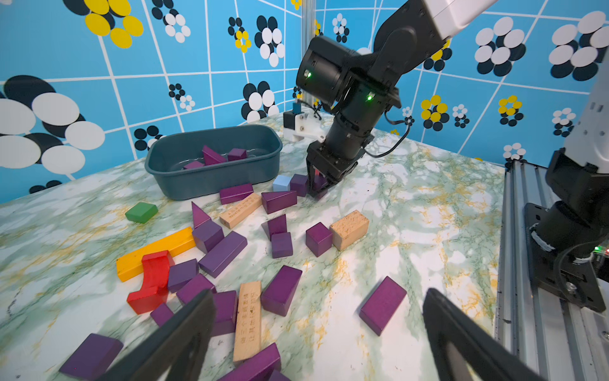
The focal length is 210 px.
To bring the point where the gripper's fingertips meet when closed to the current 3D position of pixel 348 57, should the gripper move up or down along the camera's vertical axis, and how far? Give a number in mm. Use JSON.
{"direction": "up", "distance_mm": 188}

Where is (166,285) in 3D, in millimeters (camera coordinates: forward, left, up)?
(260, 181, -123)

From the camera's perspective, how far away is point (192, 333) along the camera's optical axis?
80 millimetres

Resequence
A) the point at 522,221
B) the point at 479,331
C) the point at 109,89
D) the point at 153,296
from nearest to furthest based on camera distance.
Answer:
the point at 479,331, the point at 153,296, the point at 522,221, the point at 109,89

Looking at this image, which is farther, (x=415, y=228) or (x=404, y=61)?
(x=415, y=228)

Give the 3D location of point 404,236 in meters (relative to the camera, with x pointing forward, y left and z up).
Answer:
(0.355, -0.149, -0.090)

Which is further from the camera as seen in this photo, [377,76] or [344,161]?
[344,161]

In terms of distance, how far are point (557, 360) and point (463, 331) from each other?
0.291 meters

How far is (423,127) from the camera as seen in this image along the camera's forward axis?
71.0cm

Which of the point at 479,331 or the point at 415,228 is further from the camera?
the point at 415,228

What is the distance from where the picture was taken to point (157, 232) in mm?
336

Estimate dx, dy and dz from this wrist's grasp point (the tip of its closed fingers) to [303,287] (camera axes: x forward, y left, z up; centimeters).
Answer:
(18.3, 1.5, -8.3)

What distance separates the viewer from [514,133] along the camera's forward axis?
57.4cm

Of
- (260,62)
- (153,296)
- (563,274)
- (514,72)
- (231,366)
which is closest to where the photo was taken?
(231,366)

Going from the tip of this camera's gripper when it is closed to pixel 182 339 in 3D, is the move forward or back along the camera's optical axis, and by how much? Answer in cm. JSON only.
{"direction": "back", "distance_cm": 2.0}

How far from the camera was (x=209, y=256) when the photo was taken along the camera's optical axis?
0.955 ft

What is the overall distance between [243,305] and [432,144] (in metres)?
0.708

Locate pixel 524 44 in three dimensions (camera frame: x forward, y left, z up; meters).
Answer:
(0.500, -0.493, 0.295)

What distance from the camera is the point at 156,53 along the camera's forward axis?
1.593ft

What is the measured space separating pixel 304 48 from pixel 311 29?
0.064 metres

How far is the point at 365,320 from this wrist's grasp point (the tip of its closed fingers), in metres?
0.191

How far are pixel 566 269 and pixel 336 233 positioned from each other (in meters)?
0.324

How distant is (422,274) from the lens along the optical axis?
0.988 feet

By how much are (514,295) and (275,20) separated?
2.830 ft

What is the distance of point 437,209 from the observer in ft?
1.360

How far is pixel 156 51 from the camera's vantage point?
483mm

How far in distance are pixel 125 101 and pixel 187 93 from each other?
0.135 metres
